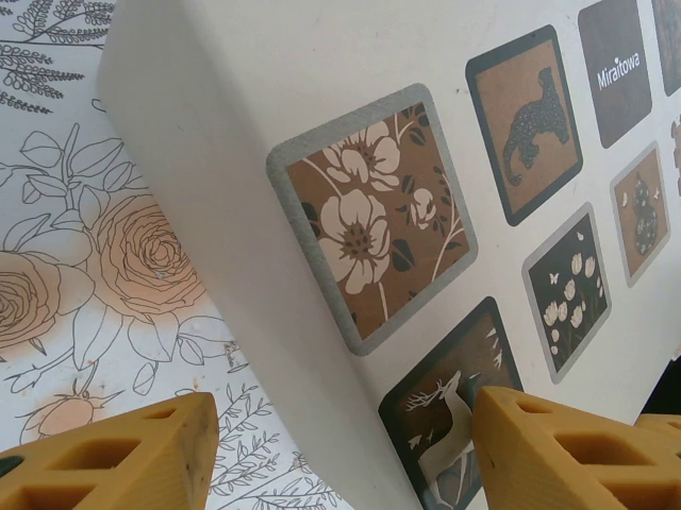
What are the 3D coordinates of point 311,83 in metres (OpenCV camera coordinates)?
(-0.004, -0.028, 0.068)

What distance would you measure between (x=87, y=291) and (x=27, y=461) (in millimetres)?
67

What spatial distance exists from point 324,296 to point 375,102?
35 millimetres

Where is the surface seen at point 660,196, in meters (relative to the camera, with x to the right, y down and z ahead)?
(0.113, -0.021, 0.144)

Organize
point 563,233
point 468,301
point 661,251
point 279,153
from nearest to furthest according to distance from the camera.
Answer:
point 279,153, point 468,301, point 563,233, point 661,251

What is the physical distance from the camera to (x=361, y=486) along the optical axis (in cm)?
11.4

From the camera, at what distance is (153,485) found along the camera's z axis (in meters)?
0.065

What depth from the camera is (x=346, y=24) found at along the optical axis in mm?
70

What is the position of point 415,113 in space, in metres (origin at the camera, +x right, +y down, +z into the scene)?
(0.015, -0.027, 0.078)

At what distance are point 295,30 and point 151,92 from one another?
40 mm

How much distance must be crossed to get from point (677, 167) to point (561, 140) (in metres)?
0.082

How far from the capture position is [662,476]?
5.8 cm

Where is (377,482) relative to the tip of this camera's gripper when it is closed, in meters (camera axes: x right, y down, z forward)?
(0.008, 0.020, 0.006)

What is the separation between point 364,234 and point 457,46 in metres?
0.044

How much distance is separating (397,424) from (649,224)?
0.119m

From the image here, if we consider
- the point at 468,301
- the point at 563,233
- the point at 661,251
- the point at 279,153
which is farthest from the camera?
the point at 661,251

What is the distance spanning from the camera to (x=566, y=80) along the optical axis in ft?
0.349

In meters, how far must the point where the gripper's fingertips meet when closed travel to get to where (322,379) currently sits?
0.008

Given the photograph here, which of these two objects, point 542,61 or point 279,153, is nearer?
point 279,153

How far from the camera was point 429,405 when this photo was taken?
0.276ft

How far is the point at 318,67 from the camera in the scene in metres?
0.068

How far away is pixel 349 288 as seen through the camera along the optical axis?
0.072m

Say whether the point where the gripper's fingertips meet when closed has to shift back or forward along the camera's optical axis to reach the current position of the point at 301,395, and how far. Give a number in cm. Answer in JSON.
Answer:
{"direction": "forward", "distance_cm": 2.2}

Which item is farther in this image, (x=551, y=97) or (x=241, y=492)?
(x=241, y=492)

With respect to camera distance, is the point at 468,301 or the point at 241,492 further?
the point at 241,492

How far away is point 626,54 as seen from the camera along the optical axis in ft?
0.407

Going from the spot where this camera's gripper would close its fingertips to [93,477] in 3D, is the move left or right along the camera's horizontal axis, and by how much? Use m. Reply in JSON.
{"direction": "left", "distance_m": 0.037}
